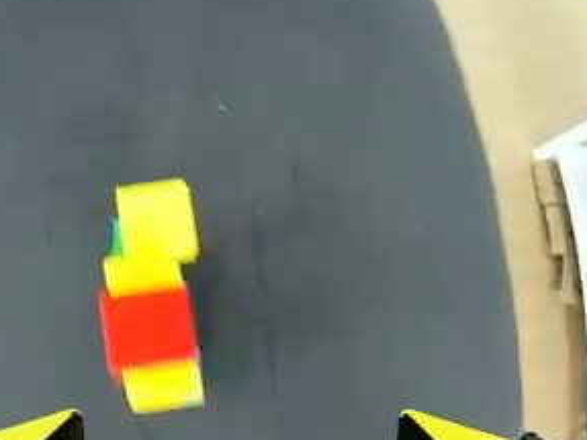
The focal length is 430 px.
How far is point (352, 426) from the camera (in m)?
0.267
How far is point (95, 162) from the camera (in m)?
0.261
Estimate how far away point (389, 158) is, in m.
0.305
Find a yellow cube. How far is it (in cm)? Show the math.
Location: (154, 209)
Edges: (118, 229), (193, 218)
Size in pixels = √((193 − 118)² + (229 − 218)²) = 76 px
Actual size ≈ 3.2 cm
Depth = focal length × actual size ÷ size in pixels = 430 × 3.2 ÷ 76 = 18.1 cm
